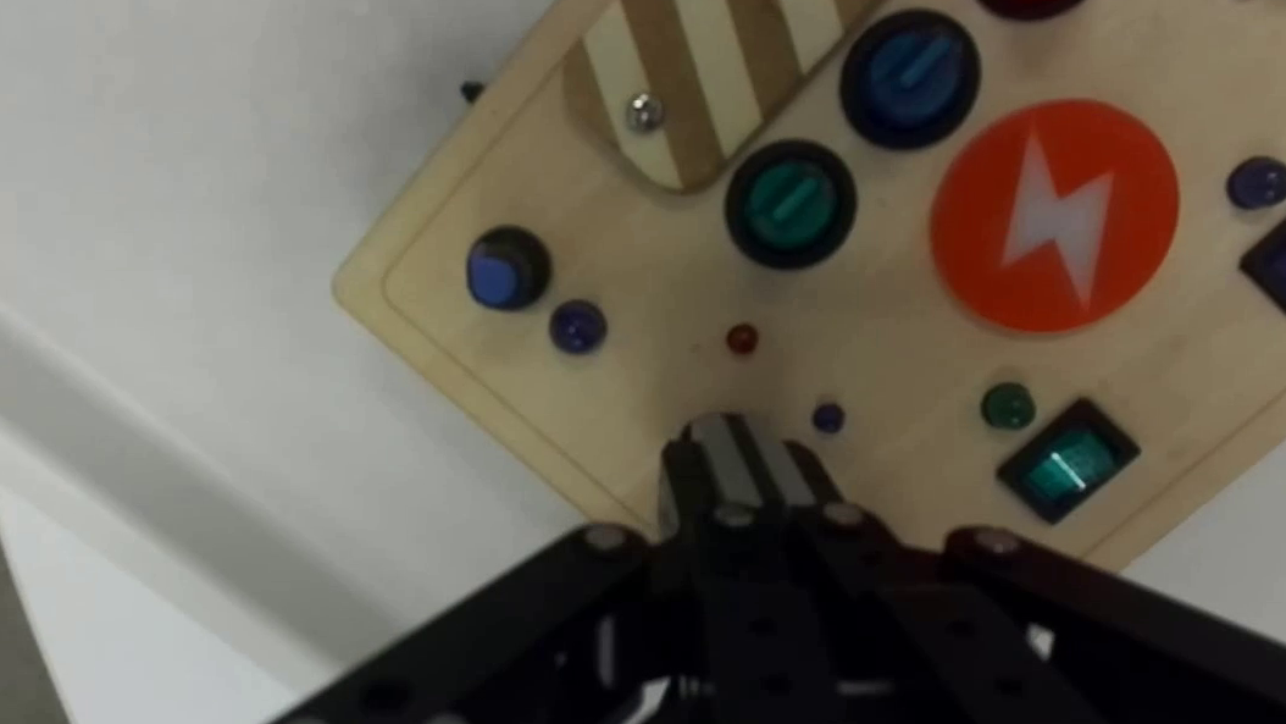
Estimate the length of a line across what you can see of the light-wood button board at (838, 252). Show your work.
Real span ≈ 15.7 cm
Opposite edges: (355, 252), (1245, 252)
Span in the image = 1245 - 355 = 890 px
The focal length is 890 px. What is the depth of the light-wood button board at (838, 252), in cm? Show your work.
Distance from the camera = focal length * real span / span in the image = 890 * 15.7 / 890 = 15.7 cm
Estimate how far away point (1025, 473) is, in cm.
16.4
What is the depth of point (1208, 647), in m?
0.101
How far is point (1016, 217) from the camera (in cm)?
15.3
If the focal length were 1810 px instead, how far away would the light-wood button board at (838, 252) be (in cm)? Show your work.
Distance from the camera = focal length * real span / span in the image = 1810 * 15.7 / 890 = 31.9 cm
